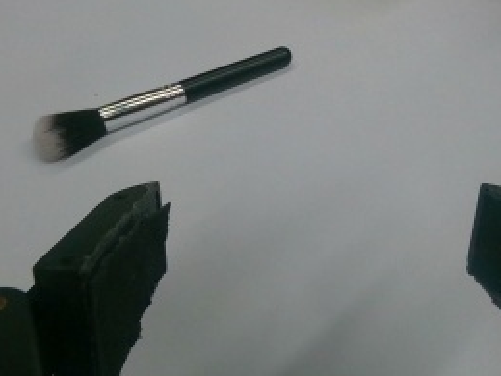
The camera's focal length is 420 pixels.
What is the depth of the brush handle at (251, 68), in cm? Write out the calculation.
Physical span ≈ 6.9 cm
Edge pixels: (184, 92), (290, 55)
Span in pixels = √((290 − 184)² + (92 − 55)²) = 112 px
Depth = focal length × physical span / span in pixels = 420 × 6.9 / 112 = 25.9 cm
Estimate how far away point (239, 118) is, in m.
0.23
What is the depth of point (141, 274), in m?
0.08
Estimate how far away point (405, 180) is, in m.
0.21
